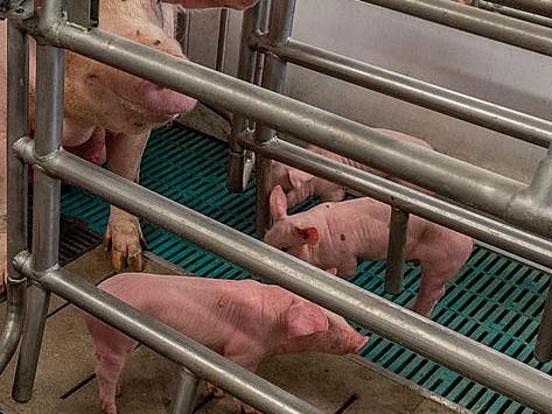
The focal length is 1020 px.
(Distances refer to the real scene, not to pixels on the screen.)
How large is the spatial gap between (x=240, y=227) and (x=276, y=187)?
36cm

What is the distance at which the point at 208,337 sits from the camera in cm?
247

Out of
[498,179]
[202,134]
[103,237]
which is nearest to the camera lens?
[498,179]

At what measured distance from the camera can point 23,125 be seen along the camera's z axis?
219cm

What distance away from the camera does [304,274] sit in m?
1.84

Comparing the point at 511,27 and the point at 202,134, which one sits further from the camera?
the point at 202,134

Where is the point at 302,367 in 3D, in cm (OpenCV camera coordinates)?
(7, 45, 288)

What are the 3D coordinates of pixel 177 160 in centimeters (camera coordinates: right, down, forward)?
(-38, -18, 389)

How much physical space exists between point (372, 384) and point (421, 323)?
1.16 meters

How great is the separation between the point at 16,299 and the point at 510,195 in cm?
142

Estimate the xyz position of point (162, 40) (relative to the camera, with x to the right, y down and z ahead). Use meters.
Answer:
(-0.29, -0.42, 2.56)

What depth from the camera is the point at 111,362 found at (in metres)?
2.51

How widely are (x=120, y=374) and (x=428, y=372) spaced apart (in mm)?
877

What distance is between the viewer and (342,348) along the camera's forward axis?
2635 millimetres

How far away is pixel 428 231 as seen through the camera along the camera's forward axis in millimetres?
2965

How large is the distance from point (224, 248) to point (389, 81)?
3.89 ft

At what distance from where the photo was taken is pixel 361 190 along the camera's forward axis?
2.53 metres

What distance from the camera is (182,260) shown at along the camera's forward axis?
3295 millimetres

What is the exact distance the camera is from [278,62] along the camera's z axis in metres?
3.19

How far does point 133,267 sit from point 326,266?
0.61 meters

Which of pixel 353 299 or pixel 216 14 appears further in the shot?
pixel 216 14

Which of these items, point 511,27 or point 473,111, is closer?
point 511,27

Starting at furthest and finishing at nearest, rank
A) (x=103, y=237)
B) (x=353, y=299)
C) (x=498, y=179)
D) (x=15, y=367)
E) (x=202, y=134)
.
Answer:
(x=202, y=134), (x=103, y=237), (x=15, y=367), (x=353, y=299), (x=498, y=179)
